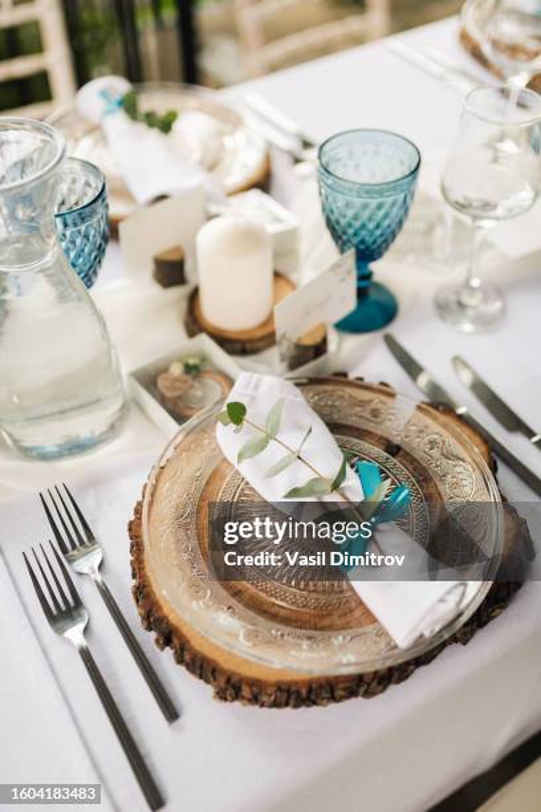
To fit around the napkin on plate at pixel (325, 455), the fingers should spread 67 millimeters.
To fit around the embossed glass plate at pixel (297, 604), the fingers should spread 250 millimeters.
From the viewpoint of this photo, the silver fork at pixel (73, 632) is 945 millimeters away.
